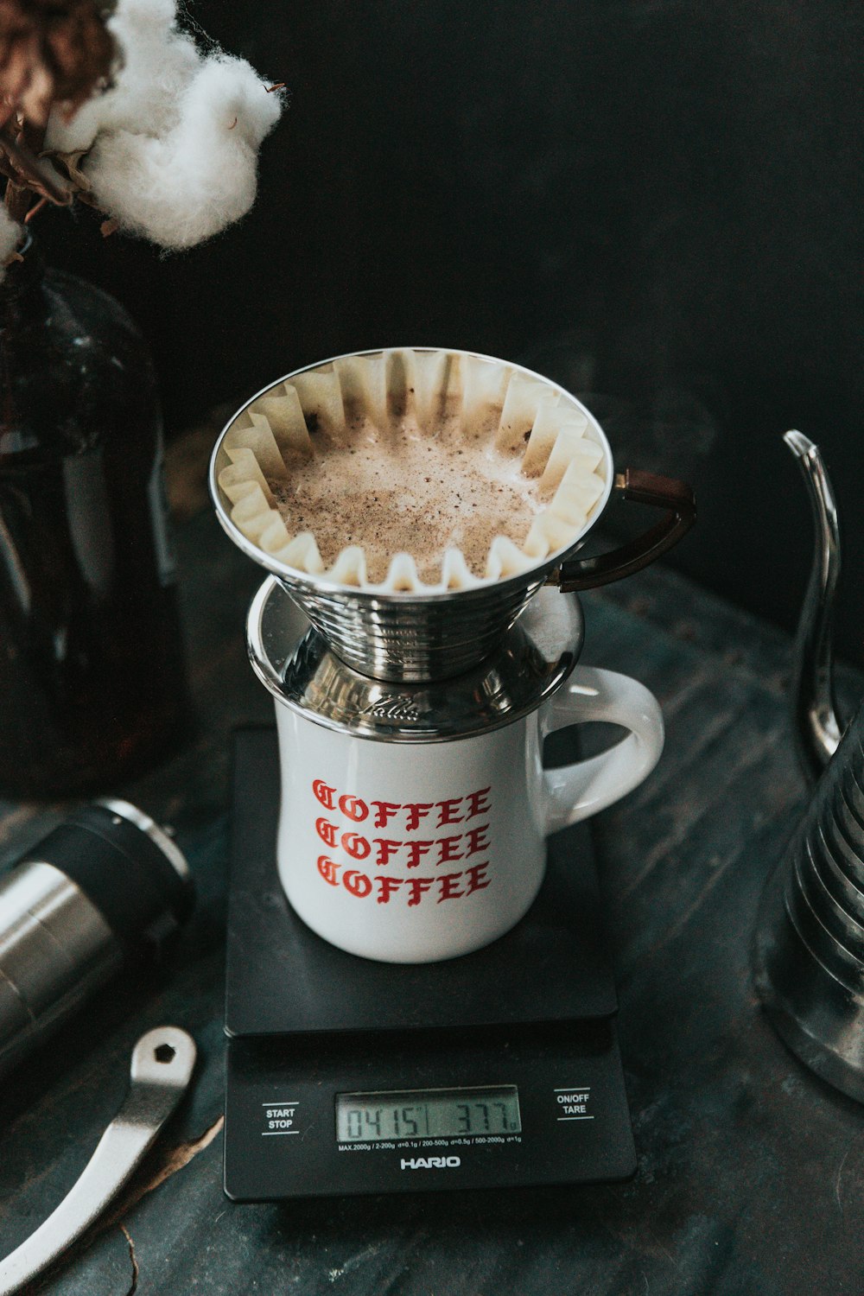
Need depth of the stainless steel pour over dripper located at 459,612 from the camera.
around 46.6 centimetres
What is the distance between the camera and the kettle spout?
around 57.0 centimetres
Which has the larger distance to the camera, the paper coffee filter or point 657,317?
point 657,317
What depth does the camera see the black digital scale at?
around 54.8 centimetres
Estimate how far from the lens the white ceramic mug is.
around 51.8 centimetres
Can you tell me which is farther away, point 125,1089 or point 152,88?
point 125,1089
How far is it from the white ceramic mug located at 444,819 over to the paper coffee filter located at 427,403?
around 12.2 centimetres
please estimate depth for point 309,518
around 50.2 centimetres
